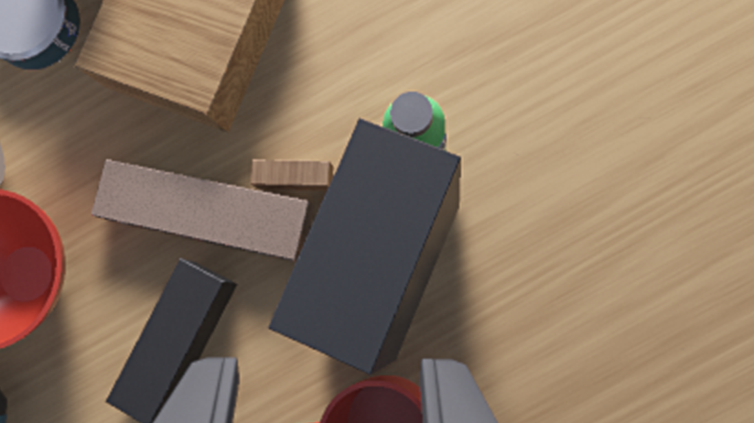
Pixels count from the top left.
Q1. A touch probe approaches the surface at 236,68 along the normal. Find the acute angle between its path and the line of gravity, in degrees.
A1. roughly 89°

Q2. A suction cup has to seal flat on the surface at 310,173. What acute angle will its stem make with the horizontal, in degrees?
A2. roughly 90°

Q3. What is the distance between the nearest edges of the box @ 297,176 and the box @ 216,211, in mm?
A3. roughly 5 millimetres

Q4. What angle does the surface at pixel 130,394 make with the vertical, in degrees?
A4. roughly 90°

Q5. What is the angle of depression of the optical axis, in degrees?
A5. roughly 79°

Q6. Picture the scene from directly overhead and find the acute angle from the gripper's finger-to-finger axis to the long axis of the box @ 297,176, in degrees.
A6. roughly 2°

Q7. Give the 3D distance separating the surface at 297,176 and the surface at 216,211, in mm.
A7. roughly 72 millimetres

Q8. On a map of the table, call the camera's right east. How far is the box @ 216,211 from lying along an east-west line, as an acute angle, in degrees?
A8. roughly 13°

